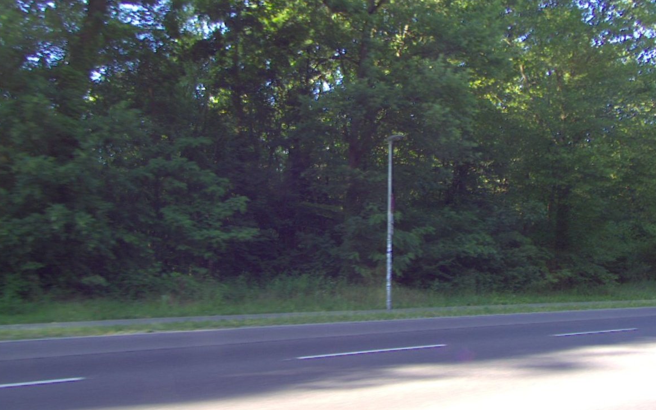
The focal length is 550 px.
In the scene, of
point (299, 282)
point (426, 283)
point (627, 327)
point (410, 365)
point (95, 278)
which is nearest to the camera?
point (410, 365)

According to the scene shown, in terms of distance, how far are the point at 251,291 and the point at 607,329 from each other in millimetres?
9795

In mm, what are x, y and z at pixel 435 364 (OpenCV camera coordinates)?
(1405, 2029, 7389)

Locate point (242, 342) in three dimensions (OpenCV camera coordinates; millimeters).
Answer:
(-1315, 2028, 8242)

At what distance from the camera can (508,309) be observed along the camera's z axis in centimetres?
1494

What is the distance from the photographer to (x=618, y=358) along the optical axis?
834 cm

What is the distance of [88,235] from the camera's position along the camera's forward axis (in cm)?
1370

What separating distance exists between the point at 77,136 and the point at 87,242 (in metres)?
2.85

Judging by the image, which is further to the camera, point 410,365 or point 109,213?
point 109,213

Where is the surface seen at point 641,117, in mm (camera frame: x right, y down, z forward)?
(12645, -3328, 24841)

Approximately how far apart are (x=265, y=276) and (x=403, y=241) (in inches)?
201

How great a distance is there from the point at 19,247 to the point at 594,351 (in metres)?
12.4

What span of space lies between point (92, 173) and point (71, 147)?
1.54 metres

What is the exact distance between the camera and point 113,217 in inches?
672

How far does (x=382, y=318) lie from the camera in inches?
476

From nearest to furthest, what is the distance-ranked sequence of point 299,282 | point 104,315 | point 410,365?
point 410,365 < point 104,315 < point 299,282

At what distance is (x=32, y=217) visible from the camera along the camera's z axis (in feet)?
42.8

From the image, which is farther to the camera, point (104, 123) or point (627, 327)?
point (104, 123)

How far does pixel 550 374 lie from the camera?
7.02 metres

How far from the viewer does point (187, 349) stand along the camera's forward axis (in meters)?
7.54

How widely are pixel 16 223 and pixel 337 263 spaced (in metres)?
11.8

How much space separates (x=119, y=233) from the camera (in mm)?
16238

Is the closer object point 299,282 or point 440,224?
point 299,282
